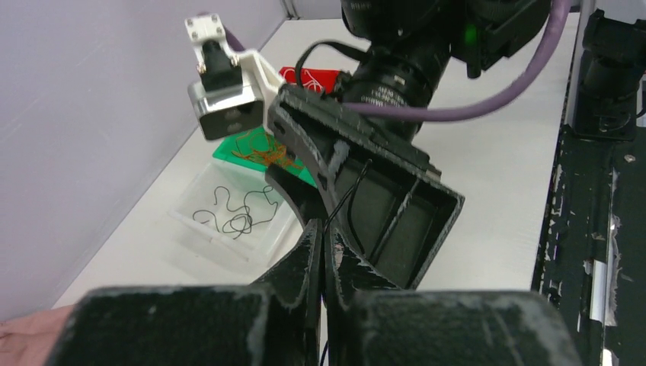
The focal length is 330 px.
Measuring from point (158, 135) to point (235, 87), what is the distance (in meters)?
0.616

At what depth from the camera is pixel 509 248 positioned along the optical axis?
1.364 feet

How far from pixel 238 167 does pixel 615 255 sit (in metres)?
0.513

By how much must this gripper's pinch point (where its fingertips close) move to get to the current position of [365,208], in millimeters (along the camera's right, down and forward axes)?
(20, -7, 11)

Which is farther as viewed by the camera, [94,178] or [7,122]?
[94,178]

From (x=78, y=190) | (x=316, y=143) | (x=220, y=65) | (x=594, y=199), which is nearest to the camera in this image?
(x=316, y=143)

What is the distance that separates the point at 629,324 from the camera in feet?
1.101

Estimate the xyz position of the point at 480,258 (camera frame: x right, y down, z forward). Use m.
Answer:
(0.194, 0.096, 0.419)

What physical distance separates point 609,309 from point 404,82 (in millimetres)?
353

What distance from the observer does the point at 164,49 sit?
2.257ft

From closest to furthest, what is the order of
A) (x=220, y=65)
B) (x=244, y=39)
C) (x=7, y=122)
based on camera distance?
(x=220, y=65)
(x=7, y=122)
(x=244, y=39)

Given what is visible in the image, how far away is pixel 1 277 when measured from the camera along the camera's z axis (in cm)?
53.2

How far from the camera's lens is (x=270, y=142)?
60.7 centimetres

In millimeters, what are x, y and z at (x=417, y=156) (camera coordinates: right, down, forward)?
(46, -14, 172)

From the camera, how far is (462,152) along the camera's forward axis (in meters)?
0.516

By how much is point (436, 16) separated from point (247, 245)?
43.0 centimetres

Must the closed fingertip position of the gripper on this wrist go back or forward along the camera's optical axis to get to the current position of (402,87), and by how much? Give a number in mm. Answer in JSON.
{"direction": "forward", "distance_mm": 49}

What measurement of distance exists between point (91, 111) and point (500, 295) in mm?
731

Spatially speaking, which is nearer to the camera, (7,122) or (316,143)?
(316,143)

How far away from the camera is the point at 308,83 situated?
0.632 meters

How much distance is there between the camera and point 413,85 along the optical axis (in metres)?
0.201

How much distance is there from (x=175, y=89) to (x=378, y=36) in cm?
65.9

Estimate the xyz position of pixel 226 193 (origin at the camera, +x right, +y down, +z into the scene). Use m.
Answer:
(-0.184, 0.017, 0.595)

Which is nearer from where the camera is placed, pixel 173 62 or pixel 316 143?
pixel 316 143

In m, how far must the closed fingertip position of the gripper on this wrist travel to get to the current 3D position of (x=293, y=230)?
0.382

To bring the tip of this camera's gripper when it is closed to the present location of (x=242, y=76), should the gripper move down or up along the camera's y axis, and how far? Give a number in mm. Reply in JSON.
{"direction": "up", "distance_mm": 81}

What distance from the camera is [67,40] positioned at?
0.543 metres
